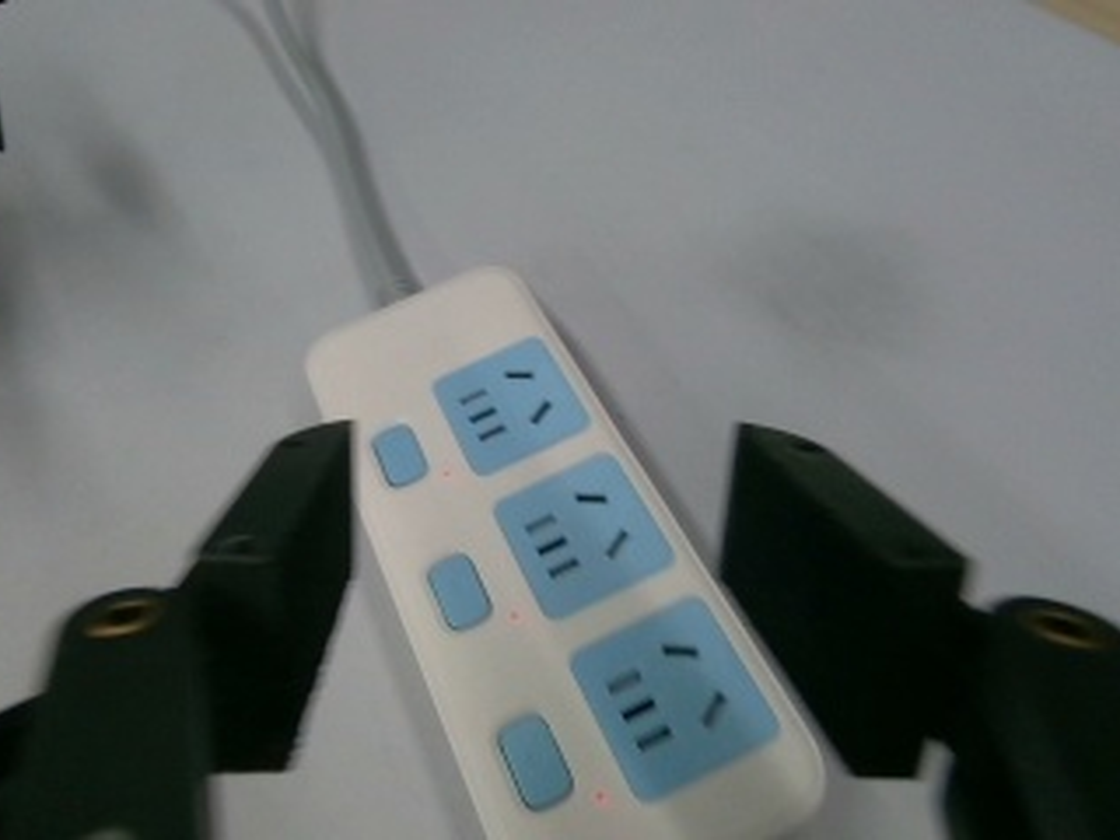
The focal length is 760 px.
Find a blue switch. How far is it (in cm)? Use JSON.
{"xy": [460, 589], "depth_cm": 18.3}
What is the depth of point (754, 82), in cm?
29.8
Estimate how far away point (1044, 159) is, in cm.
25.6
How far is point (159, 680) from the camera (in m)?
0.060
